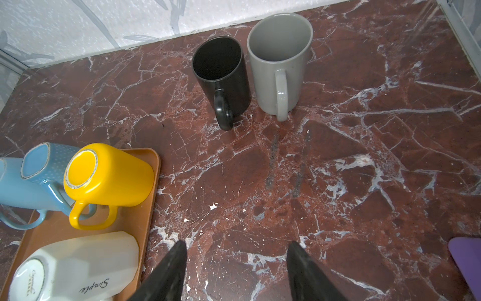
the spot where the black mug at (218, 61) is: what camera-relative move (left/right, up/down, forward/back) gets the grey mug at (279, 39) there? (in cm) Positive means right and down and forward. -> -9.4, +1.0, +4.0
which direction does the black mug at (218, 61) need to be dragged to reach the yellow mug at (109, 178), right or left? -> left
Is the width of the black mug at (218, 61) smaller than 4 cm? Yes or no? -> no
To land on the yellow mug at (109, 178), should the grey mug at (279, 39) move up or down on screen? -> down
